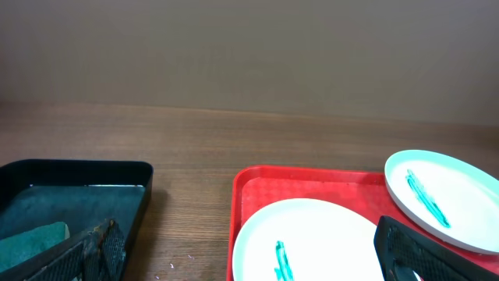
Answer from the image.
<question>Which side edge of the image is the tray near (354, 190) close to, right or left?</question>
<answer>right</answer>
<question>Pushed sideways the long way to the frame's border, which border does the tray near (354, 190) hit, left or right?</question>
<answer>left</answer>
